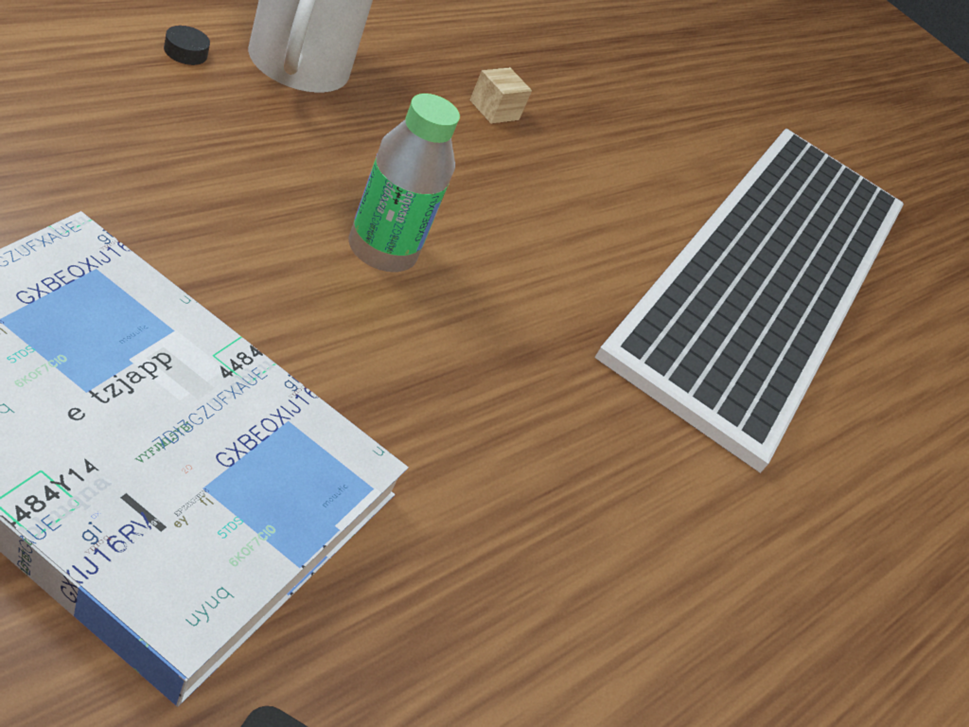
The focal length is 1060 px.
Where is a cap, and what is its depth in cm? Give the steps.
Location: (186, 44)
Edges: (165, 41), (208, 48)
Apparent span = sqrt((208 - 165)^2 + (48 - 41)^2) = 44 px
True span ≈ 3.0 cm
Depth = focal length * true span / apparent span = 1060 * 3.0 / 44 = 72.3 cm
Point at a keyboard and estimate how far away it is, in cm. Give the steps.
Location: (756, 298)
Edges: (691, 240), (832, 338)
Apparent span = sqrt((832 - 691)^2 + (338 - 240)^2) = 172 px
True span ≈ 12.8 cm
Depth = focal length * true span / apparent span = 1060 * 12.8 / 172 = 78.9 cm
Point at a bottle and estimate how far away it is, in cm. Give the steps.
Location: (406, 186)
Edges: (376, 268), (439, 97)
Apparent span = sqrt((439 - 376)^2 + (268 - 97)^2) = 182 px
True span ≈ 11.8 cm
Depth = focal length * true span / apparent span = 1060 * 11.8 / 182 = 68.7 cm
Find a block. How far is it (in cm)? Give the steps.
Location: (500, 95)
Edges: (489, 120), (511, 69)
Apparent span = sqrt((511 - 489)^2 + (120 - 69)^2) = 56 px
True span ≈ 4.6 cm
Depth = focal length * true span / apparent span = 1060 * 4.6 / 56 = 87.1 cm
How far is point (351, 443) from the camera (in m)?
0.551
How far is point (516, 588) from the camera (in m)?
0.557
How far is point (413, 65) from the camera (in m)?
0.875
